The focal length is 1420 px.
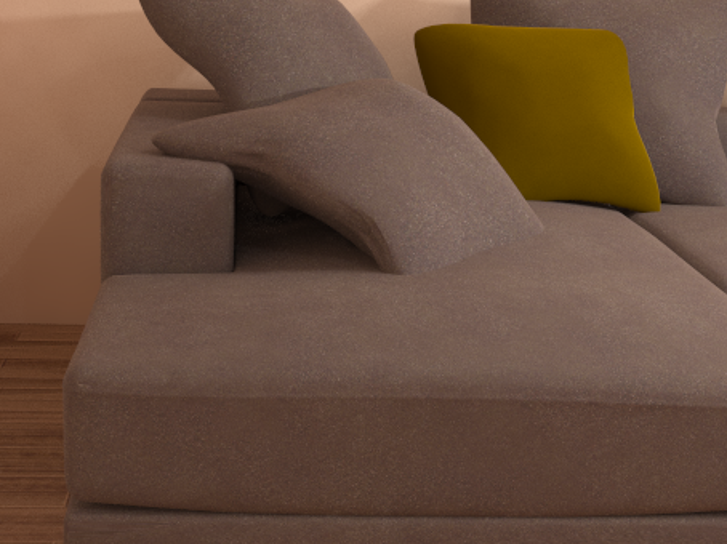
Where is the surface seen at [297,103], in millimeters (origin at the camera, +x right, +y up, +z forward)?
(-142, 360, 3048)

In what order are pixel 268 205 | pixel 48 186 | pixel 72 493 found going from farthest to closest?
1. pixel 48 186
2. pixel 268 205
3. pixel 72 493

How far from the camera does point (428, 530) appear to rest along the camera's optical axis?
2320 mm

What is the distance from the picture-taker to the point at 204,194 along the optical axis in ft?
9.21

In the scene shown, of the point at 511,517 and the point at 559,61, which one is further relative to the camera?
the point at 559,61

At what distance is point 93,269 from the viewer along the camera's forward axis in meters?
4.30

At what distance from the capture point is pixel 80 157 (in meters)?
4.22

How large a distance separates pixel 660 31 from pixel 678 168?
38cm

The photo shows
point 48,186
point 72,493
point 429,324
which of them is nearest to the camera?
point 72,493

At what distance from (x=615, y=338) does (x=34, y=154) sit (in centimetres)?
231

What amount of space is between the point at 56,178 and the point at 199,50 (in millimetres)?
1093

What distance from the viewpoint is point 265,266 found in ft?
9.40

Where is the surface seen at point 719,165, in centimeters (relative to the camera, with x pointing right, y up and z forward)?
(93, 28, 372)

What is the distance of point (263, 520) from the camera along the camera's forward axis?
2.30 metres

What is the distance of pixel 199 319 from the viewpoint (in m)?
2.45

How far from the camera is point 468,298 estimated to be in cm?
256

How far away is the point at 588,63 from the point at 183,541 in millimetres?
1867

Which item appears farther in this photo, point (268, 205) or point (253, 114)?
point (268, 205)

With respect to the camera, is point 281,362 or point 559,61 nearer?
point 281,362

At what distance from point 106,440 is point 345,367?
395 millimetres

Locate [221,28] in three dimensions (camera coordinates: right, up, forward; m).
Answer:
(-0.33, 0.56, 3.30)

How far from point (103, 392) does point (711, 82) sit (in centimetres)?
218

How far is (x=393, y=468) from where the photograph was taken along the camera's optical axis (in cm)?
228
